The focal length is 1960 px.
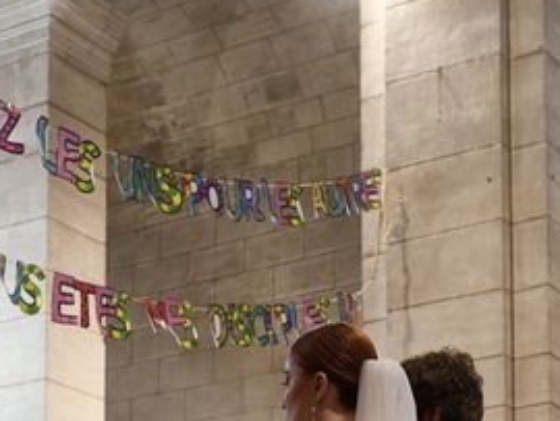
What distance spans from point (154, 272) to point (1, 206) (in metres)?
4.40

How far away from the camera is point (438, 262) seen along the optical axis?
9630 millimetres

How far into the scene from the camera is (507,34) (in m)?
9.86

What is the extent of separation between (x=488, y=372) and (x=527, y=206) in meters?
0.85

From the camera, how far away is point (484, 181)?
9.61 metres

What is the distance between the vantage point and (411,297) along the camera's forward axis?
967 centimetres

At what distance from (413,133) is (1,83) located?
3362 mm

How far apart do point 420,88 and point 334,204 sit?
0.83 metres

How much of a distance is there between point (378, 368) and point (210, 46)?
41.4ft

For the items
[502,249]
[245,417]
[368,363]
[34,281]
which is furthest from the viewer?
[245,417]

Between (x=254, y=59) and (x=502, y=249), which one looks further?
(x=254, y=59)

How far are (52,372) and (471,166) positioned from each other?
3.08m

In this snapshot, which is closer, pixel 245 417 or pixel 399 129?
pixel 399 129

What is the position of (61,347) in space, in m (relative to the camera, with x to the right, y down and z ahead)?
(-1.28, 0.80, 11.53)

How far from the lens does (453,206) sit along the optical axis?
31.7 ft

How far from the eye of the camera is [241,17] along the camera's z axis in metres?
15.9

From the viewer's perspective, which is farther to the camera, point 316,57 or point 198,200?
point 316,57

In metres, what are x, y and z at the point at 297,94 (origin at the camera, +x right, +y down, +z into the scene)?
(0.14, -0.93, 15.73)

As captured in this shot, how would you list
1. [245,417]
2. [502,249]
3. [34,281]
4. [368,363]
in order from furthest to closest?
[245,417] → [34,281] → [502,249] → [368,363]

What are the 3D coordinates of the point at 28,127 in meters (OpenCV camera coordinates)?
(-1.53, -0.50, 11.99)

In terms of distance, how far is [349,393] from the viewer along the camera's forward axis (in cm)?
367

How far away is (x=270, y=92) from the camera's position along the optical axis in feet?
52.1

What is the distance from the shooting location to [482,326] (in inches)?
370
